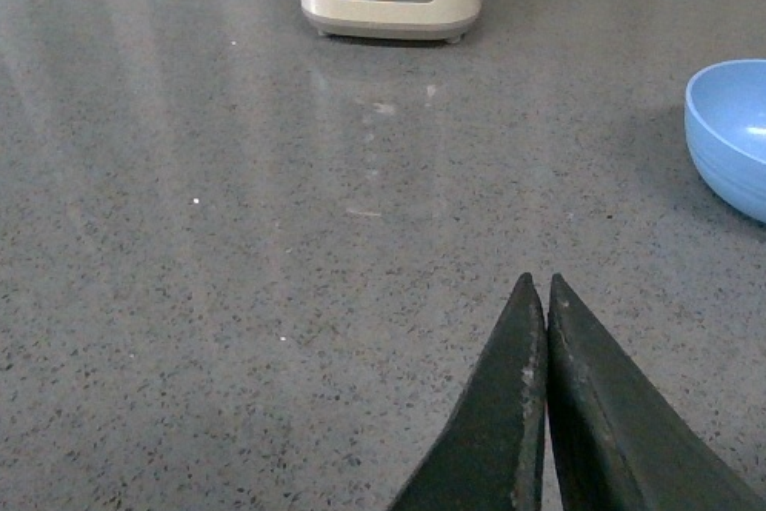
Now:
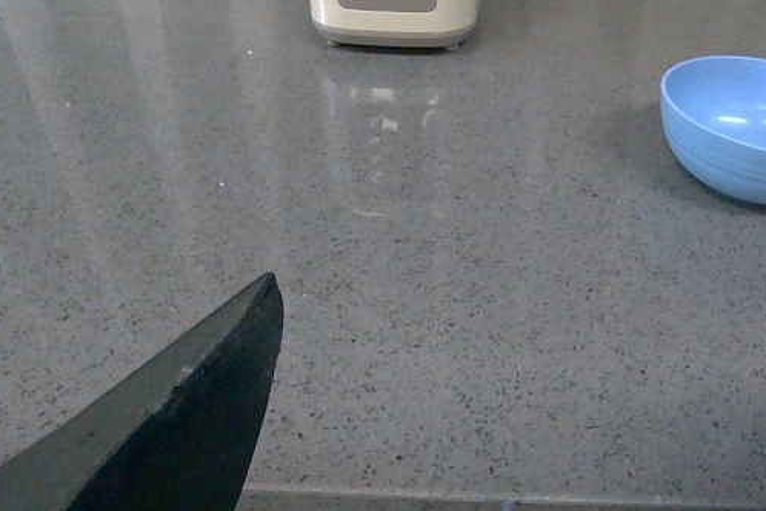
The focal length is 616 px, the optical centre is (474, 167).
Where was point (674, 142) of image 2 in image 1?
[699, 160]
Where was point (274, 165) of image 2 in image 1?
[255, 177]
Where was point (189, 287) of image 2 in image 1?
[153, 328]
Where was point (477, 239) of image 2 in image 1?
[479, 270]
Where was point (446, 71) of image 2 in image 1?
[447, 67]
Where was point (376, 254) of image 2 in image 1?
[365, 289]
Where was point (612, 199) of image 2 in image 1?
[629, 222]
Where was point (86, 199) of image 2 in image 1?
[43, 217]
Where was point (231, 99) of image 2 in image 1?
[211, 97]
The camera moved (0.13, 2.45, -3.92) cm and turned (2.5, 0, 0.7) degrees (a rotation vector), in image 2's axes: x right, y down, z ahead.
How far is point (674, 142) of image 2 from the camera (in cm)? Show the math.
Same point in image 1: (699, 160)
Lens distortion: small
Corrected for the turn = (699, 160) rotated by (-2.5, 0, -0.7) degrees = (699, 184)
Parallax in y = 184 - 142 = 42 px
Pixels from centre = 184 - 167 = 17 px
Depth = (focal length * move down - pixels from centre * move ahead) / parallax = (616 * 2.45 - 17 * (-3.92)) / 42 = (1509.2 - (-66.64)) / 42 = 1575.84 / 42 = 37.5 cm
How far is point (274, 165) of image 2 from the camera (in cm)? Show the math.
Same point in image 1: (255, 177)
Lens distortion: small
Corrected for the turn = (255, 177) rotated by (-2.5, 0, -0.7) degrees = (255, 207)
Parallax in y = 207 - 165 = 42 px
Pixels from centre = 207 - 167 = 40 px
Depth = (focal length * move down - pixels from centre * move ahead) / parallax = (616 * 2.45 - 40 * (-3.92)) / 42 = (1509.2 - (-156.8)) / 42 = 1666 / 42 = 39.7 cm
